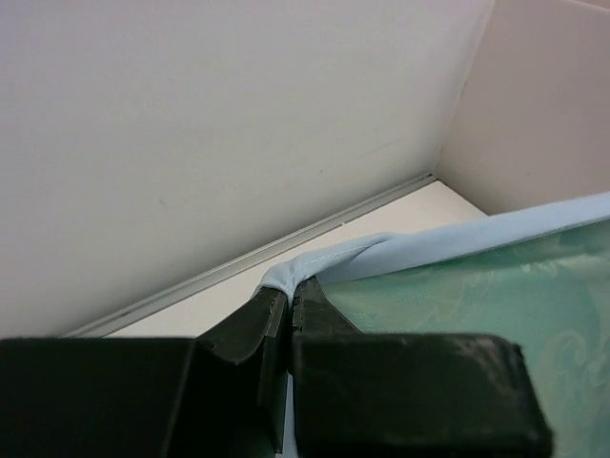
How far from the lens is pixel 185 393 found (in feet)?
0.117

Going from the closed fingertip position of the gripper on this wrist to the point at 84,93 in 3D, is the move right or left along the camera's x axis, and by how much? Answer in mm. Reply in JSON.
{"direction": "left", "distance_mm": 301}

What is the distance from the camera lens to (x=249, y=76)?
0.642 m

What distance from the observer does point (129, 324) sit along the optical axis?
76.6cm

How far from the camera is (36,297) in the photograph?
660 mm

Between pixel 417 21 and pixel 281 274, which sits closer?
pixel 281 274

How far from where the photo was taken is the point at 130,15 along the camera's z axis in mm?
480

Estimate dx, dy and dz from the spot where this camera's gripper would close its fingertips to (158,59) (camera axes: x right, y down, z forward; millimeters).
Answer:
(-210, -269, 386)

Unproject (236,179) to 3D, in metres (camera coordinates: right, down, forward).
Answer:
(-0.147, -0.113, 0.775)

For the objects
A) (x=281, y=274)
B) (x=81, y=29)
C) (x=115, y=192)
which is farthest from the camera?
(x=115, y=192)

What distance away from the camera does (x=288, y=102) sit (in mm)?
728

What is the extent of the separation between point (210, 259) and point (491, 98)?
2.827ft

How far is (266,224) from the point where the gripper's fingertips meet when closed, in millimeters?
777

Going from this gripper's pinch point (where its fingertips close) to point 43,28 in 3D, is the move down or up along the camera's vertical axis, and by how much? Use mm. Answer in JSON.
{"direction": "up", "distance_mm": 260}

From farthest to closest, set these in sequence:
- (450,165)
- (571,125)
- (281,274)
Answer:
(450,165) → (571,125) → (281,274)

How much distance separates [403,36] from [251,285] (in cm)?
64.4

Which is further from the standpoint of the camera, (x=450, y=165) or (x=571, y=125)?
(x=450, y=165)

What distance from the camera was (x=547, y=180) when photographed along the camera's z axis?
985 millimetres

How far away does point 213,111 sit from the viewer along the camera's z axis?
2.112 feet

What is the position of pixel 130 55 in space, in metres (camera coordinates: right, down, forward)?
(-0.245, -0.246, 0.509)

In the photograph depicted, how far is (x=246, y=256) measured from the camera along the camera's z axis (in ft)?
3.029

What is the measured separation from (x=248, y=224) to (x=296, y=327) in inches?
31.73

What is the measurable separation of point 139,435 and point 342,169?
96.0cm

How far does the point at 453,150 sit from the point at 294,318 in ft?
4.008

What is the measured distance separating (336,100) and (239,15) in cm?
29.4

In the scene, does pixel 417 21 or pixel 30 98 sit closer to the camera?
pixel 30 98

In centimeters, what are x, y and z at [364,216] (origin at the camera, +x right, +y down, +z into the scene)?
(16.0, -5.1, 105.2)
